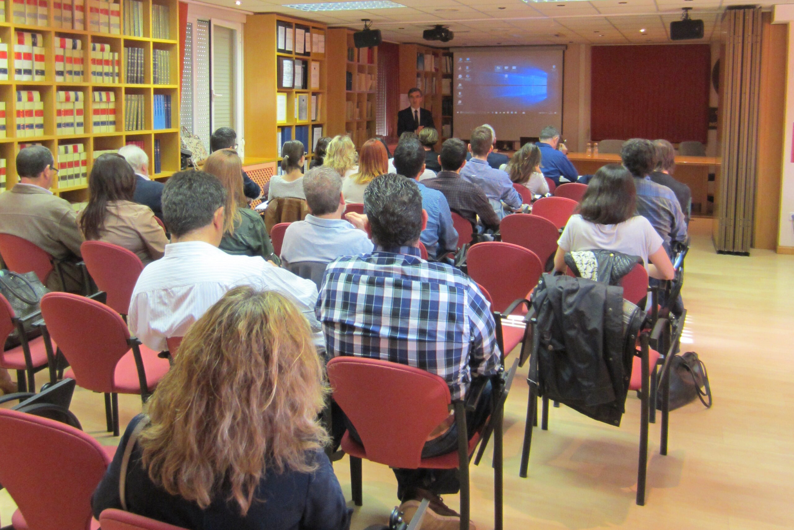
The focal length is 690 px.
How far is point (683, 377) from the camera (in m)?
3.660
